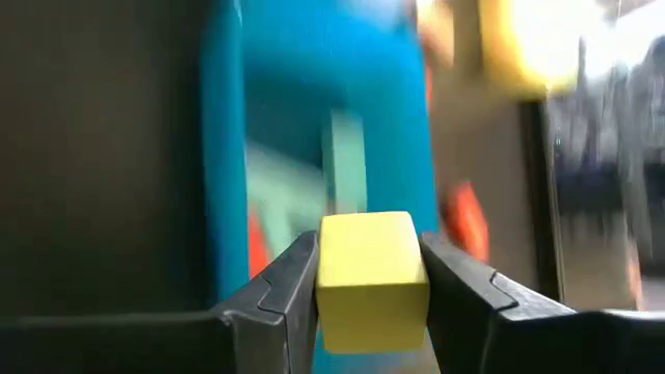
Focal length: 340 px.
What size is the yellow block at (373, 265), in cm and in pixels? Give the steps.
Actual size ≈ 4.0 cm
Endpoints: (373, 213), (373, 352)
Size in pixels = 352 − 213 = 139 px
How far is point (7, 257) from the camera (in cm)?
14.0
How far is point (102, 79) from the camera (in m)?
0.17
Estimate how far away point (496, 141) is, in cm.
41.5
